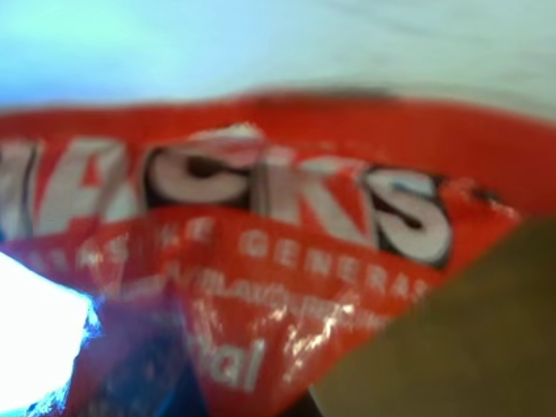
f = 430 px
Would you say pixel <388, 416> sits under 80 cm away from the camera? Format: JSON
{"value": true}
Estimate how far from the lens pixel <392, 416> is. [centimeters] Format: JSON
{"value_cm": 31.0}
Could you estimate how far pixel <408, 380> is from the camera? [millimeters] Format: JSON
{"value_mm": 327}
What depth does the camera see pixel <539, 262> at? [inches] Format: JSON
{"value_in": 16.9}
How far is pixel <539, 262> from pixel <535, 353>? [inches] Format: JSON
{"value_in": 3.7}
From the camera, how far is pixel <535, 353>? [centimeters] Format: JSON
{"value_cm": 37.8}
